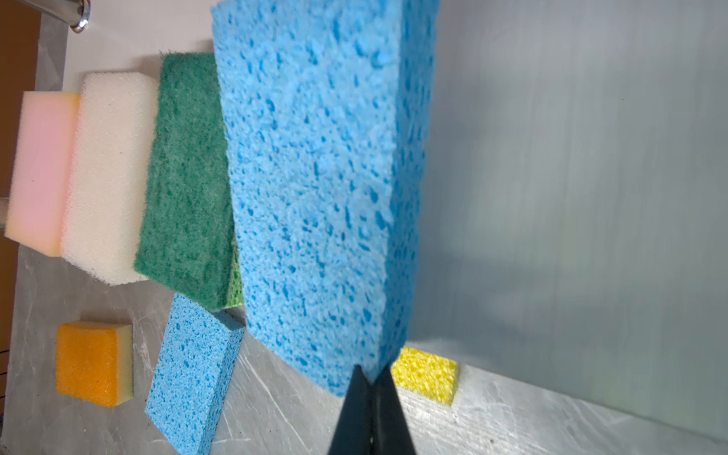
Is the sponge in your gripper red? No, the sponge in your gripper is blue.
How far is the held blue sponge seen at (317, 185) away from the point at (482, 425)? I get 16.5 cm.
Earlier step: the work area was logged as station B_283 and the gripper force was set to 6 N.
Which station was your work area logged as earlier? Your work area was logged as station B_283.
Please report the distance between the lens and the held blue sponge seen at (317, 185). Looks like 8.3 cm.
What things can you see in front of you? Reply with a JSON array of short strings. ["large blue sponge", "smaller-looking blue sponge", "dark green scouring pad", "white sponge", "pink and yellow sponge", "orange and cream sponge", "yellow sponge", "grey countertop", "pale grey flat panel"]
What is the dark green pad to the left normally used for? Scrubbing dishes and surfaces
